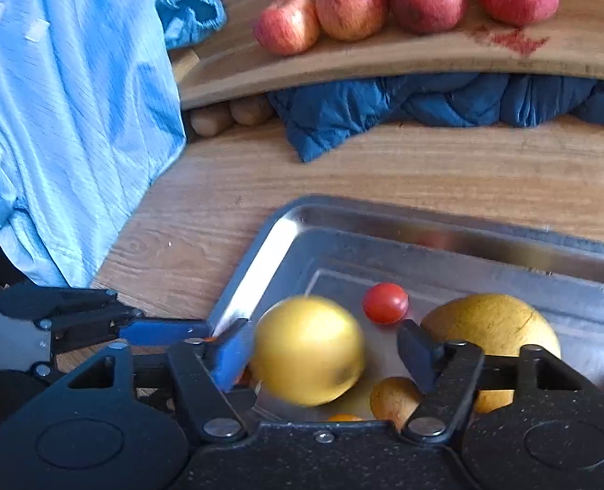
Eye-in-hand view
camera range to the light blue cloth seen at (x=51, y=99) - 0.28 metres
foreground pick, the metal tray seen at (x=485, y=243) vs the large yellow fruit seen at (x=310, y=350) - the large yellow fruit
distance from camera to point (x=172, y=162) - 0.42 metres
